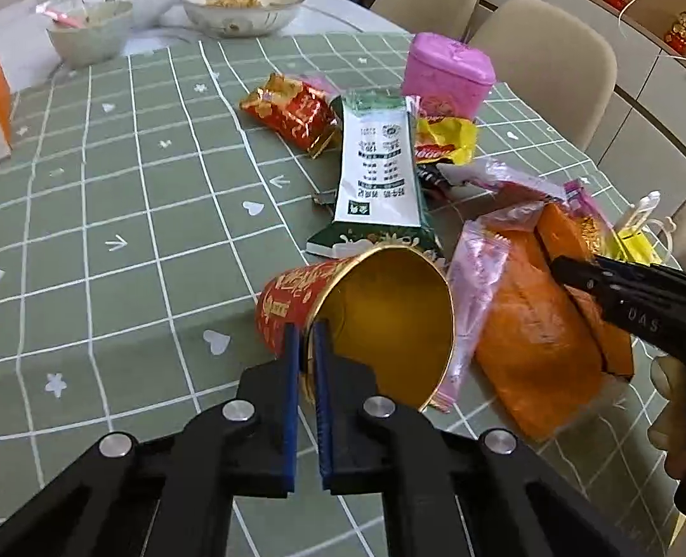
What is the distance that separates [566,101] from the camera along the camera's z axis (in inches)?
29.99

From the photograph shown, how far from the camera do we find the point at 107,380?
17.9cm

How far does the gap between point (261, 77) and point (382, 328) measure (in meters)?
0.329

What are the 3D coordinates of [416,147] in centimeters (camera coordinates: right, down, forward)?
(6.3, -10.7, 30.7)

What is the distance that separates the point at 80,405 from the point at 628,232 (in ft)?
1.491

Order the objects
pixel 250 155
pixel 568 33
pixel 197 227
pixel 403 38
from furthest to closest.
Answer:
pixel 568 33 → pixel 403 38 → pixel 250 155 → pixel 197 227

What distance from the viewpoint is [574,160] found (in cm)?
41.7

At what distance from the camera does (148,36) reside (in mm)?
409

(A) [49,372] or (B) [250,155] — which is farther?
(B) [250,155]

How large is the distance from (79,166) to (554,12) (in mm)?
1057

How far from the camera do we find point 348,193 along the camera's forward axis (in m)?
0.246

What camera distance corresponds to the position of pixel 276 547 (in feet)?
0.504

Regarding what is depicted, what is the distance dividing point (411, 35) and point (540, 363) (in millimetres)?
553

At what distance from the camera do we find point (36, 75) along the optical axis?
1.076ft

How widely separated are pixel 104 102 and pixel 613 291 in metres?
0.447

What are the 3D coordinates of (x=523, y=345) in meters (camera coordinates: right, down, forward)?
(0.112, 0.043, 0.222)

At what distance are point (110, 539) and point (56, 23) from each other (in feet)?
1.780

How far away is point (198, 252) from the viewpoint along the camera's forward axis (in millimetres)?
237

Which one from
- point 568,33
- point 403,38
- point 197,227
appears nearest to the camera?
point 197,227

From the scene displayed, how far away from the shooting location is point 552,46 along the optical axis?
739mm

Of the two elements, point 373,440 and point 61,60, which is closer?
point 373,440

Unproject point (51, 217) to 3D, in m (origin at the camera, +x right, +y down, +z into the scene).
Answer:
(-0.213, -0.040, 0.225)

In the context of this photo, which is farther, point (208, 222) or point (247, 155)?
point (247, 155)
